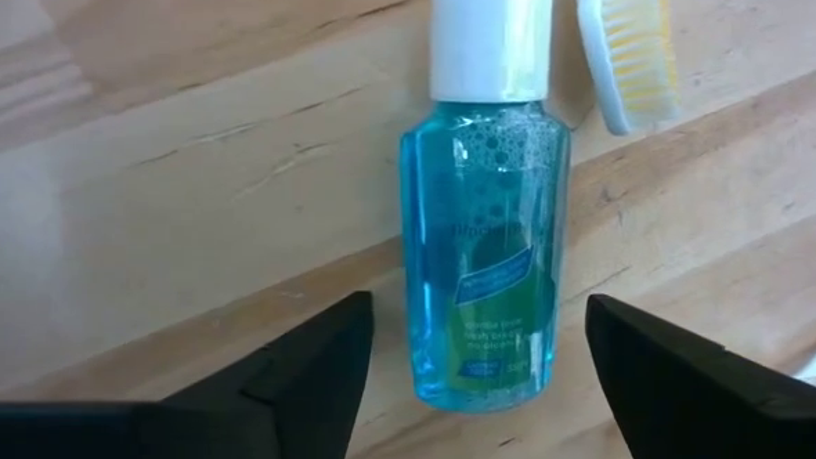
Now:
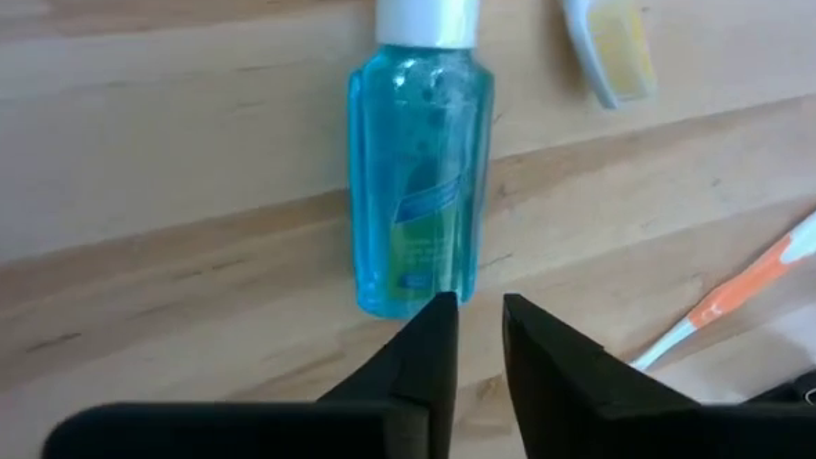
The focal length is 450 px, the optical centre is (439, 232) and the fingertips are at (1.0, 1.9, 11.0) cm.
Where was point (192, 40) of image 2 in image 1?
[233, 93]
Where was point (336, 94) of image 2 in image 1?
[393, 137]
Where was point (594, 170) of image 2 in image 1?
[714, 151]
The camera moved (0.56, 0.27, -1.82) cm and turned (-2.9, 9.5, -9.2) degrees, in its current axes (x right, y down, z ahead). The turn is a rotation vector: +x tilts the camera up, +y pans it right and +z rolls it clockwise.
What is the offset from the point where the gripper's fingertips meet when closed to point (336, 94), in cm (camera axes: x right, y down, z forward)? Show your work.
Match in image 1: (393, 137)
Lens distortion: small
With the camera's turn undone = (393, 137) rotated by (2.9, -9.5, 9.2) degrees = (333, 97)
Parallax in x = 333 − 336 = -3 px, too small to triangulate
Estimated depth ≈ 11.1 cm
Right of the camera = (x − centre x) × depth ÷ focal length = (336 − 439) × 11.1 ÷ 450 = -2.5 cm
Down from the camera = (y − centre y) × depth ÷ focal length = (94 − 232) × 11.1 ÷ 450 = -3.4 cm
Offset = (right, down, depth) − fingertips = (-2.5, -3.4, 11.1) − (1.0, 1.9, 11.0) = (-3.5, -5.3, 0.1) cm
If I closed now, would that point be between the fingertips? no
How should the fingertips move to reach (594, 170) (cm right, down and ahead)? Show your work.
Match in image 1: (714, 151)
Lens distortion: small
With the camera's turn undone = (714, 151) rotated by (2.9, -9.5, 9.2) degrees = (632, 171)
Parallax in x = 632 − 594 = 38 px
Pixels from centre = 632 − 439 = 193 px
Depth = (focal length × move right − pixels from centre × move ahead) ÷ parallax = (450 × 0.56 − 193 × (-1.82)) ÷ 38 = (252 − (-351.26)) ÷ 38 = 603.26 ÷ 38 = 15.9 cm
Right of the camera = (x − centre x) × depth ÷ focal length = (594 − 439) × 15.9 ÷ 450 = 5.5 cm
Down from the camera = (y − centre y) × depth ÷ focal length = (170 − 232) × 15.9 ÷ 450 = -2.2 cm
Offset = (right, down, depth) − fingertips = (5.5, -2.2, 15.9) − (1.0, 1.9, 11.0) = (4.5, -4.1, 4.9) cm
If I closed now, would that point be between the fingertips? no
